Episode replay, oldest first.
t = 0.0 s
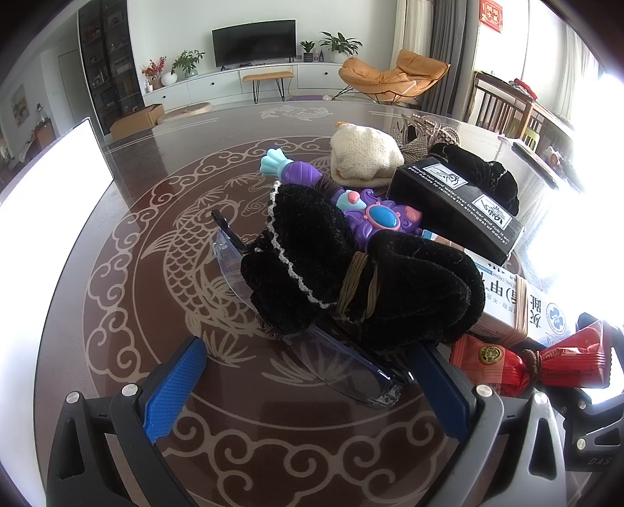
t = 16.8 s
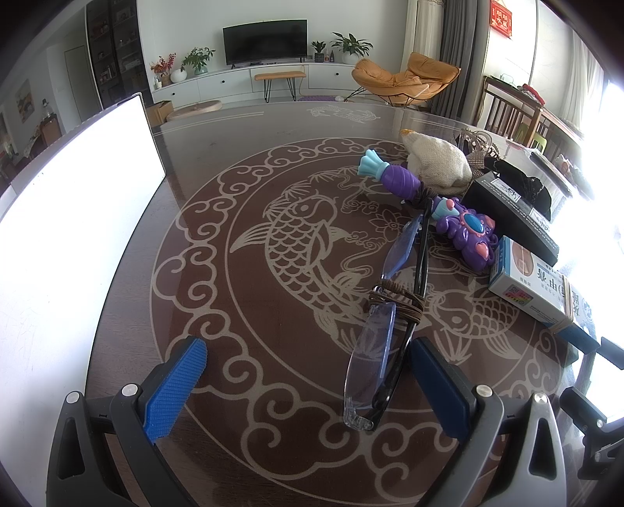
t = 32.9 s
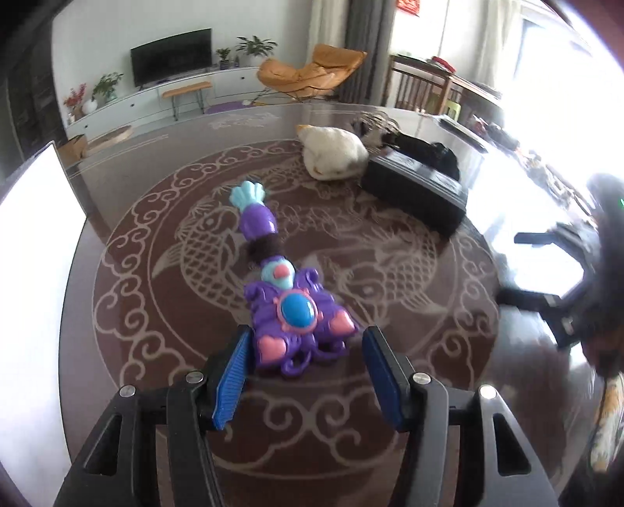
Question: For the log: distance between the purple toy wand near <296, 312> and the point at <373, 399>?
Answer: approximately 6.4 centimetres

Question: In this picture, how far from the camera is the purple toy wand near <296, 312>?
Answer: approximately 10.5 centimetres

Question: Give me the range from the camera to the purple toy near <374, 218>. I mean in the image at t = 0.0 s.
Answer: approximately 13.9 centimetres

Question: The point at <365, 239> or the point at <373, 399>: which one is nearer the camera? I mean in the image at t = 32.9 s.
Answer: the point at <373, 399>

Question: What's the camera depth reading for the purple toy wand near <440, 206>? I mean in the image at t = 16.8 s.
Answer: approximately 14.8 centimetres

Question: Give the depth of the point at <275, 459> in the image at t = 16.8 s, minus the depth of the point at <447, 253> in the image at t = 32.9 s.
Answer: -9.6 centimetres

